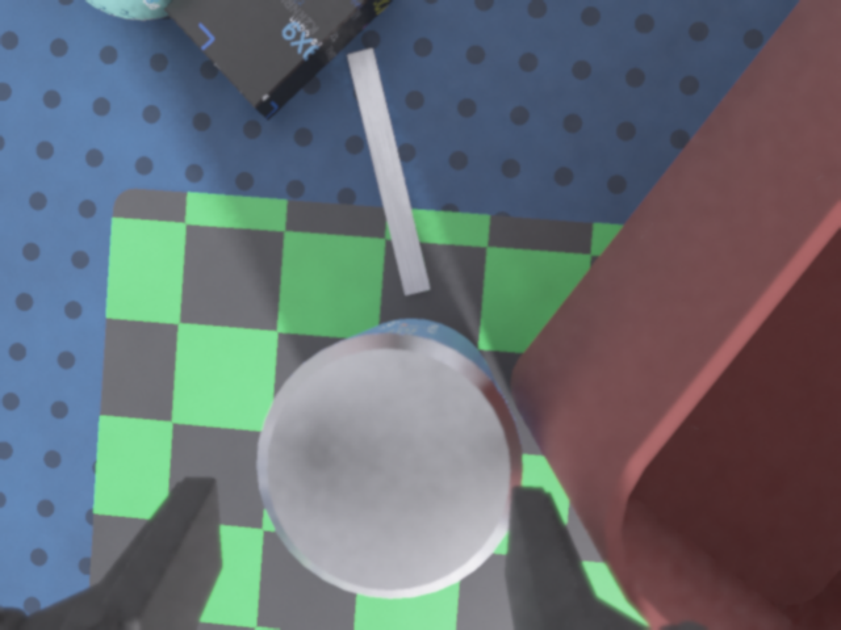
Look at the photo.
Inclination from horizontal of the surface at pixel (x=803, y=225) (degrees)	90
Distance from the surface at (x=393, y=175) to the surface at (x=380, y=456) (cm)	14.2
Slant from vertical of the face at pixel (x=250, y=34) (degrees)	90
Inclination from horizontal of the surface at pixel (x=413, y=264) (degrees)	0
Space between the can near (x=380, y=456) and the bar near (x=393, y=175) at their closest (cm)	1.0
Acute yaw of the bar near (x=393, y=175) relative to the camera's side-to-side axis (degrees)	77
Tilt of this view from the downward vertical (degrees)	3
